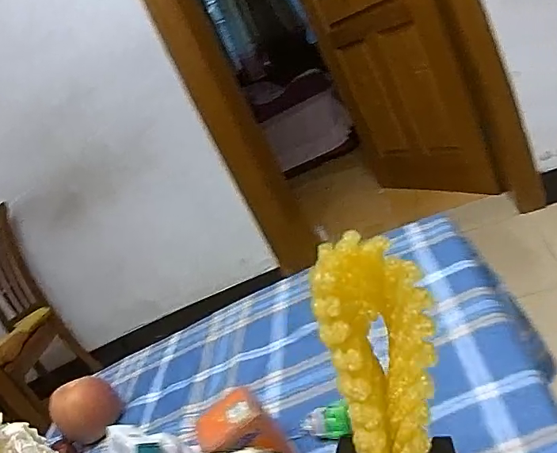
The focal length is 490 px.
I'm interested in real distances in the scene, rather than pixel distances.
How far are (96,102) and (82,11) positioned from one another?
1.153 ft

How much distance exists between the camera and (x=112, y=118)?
1.687m

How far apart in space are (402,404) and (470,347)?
23.6 centimetres

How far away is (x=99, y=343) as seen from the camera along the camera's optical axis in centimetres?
208.9

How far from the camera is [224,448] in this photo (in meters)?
0.265

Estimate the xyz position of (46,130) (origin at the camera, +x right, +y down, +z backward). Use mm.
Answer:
(-918, -407, -1735)

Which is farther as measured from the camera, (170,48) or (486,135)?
(486,135)

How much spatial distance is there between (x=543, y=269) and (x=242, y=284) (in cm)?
110.5

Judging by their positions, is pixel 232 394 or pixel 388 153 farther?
pixel 388 153

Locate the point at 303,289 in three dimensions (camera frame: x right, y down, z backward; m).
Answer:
(0.026, 0.065, -0.506)

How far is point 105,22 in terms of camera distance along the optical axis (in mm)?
1554

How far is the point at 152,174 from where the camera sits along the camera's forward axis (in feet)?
5.742

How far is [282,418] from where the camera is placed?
1.108 feet

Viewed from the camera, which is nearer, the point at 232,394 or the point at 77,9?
the point at 232,394

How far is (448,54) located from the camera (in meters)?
1.636

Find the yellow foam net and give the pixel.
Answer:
[387,412]

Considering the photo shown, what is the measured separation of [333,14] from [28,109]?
4.383 feet

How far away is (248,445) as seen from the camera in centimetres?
26.9
